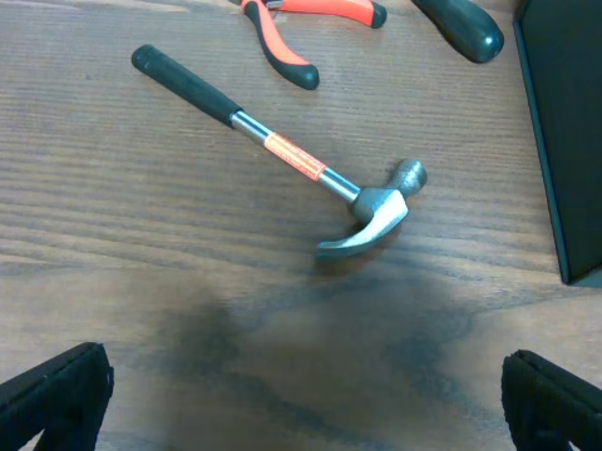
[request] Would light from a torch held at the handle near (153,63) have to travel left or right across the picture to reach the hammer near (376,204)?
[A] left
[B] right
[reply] B
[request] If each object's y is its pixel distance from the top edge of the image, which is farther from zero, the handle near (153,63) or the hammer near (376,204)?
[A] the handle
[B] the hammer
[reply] B
